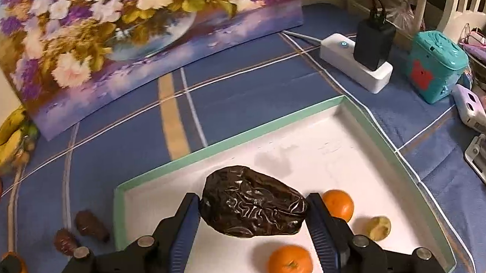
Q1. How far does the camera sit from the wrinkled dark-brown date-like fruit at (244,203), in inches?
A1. 4.1 inches

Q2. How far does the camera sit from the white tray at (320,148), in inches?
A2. 9.8 inches

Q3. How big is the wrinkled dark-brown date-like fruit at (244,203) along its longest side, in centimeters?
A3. 5.3 centimeters

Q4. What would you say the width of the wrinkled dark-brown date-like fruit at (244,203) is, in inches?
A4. 1.3 inches

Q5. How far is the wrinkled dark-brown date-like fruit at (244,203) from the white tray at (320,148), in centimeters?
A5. 16.9 centimeters

